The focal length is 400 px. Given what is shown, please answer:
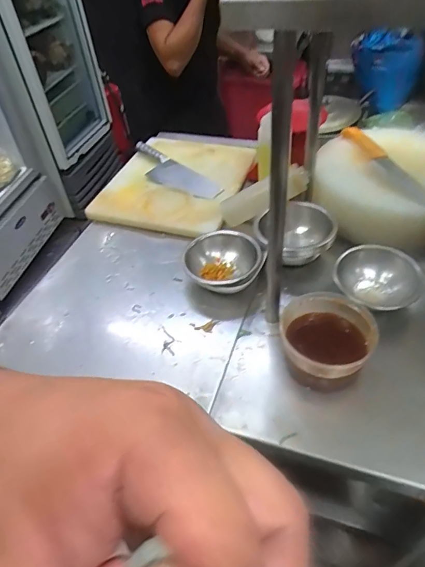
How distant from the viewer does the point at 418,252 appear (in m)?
0.82

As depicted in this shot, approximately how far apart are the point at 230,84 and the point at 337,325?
1.33 meters

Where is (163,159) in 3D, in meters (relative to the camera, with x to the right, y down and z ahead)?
(-0.134, -0.333, 1.092)

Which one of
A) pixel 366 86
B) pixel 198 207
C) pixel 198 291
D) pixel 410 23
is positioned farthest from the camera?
pixel 366 86

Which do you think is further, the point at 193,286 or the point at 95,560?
the point at 193,286

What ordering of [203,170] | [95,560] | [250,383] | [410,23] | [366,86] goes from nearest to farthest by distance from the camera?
[95,560], [250,383], [203,170], [410,23], [366,86]

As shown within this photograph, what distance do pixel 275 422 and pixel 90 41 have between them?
1800 millimetres

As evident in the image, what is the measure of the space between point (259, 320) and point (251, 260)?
0.431 ft

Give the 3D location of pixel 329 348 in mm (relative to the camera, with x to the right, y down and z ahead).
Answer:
(198, 109, 682)

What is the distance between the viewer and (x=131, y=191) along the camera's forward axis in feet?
3.43

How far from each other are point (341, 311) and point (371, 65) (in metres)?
1.35

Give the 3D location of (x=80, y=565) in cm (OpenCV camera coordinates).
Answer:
(-3.2, 6.8, 9.7)

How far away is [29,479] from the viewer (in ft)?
0.34

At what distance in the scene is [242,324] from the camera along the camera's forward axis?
75.7cm

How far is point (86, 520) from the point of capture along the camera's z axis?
0.10 m

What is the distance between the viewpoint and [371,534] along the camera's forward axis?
860mm

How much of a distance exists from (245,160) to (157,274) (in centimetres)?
44.8

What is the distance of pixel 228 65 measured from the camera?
173.3 centimetres

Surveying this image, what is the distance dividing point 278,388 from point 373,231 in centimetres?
39.0

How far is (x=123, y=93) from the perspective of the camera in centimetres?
195.7

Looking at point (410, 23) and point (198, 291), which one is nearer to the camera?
point (198, 291)

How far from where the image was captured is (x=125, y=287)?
0.84 m

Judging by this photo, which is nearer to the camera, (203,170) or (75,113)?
(203,170)
